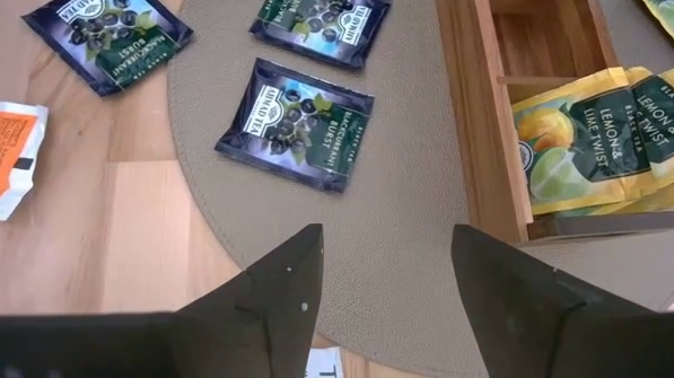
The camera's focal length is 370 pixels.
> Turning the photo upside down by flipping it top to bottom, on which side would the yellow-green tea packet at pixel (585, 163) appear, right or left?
right
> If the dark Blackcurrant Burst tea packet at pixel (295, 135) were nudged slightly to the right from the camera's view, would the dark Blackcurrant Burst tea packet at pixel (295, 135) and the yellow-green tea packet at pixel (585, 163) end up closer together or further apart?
closer together
